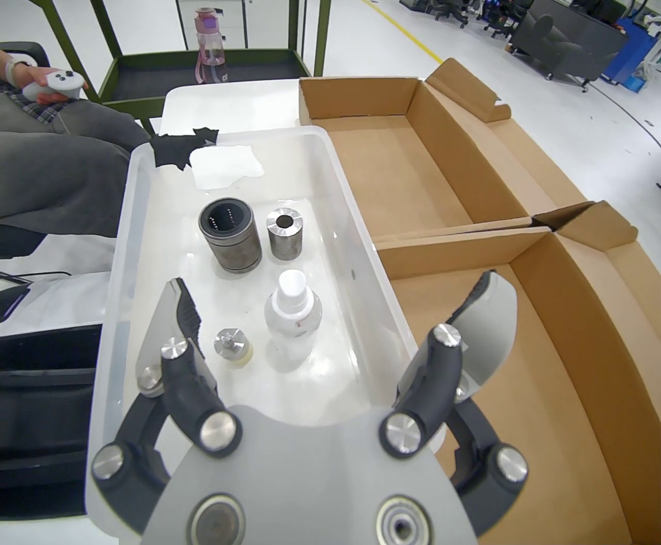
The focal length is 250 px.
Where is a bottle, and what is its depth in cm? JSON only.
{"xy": [209, 70], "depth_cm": 78.3}
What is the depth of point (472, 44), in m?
2.667
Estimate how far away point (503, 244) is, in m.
0.265
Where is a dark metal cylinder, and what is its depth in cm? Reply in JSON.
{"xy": [241, 239], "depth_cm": 23.6}
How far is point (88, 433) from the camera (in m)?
0.429
